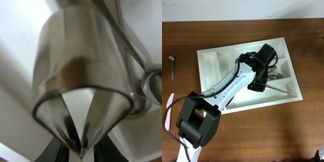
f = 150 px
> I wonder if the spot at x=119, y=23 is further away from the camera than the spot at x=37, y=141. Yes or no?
No.
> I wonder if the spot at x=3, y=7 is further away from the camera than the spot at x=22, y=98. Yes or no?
No.
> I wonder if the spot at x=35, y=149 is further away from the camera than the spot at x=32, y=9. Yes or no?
Yes.
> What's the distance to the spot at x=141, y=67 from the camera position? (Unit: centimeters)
16.3 cm.
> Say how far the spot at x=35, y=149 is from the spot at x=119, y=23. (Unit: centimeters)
16.0 cm.
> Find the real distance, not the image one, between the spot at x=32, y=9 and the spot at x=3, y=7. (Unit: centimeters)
2.1 cm.
